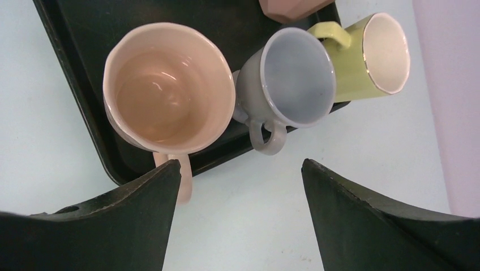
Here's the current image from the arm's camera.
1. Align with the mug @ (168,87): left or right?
Left, that's it.
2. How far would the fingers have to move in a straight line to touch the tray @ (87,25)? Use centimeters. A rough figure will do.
About 19 centimeters.
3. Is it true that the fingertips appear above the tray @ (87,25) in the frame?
No.
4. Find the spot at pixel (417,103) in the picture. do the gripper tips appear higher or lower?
The gripper tips are lower in the picture.
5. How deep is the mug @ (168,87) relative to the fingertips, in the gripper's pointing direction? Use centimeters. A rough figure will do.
Close to 11 centimeters.
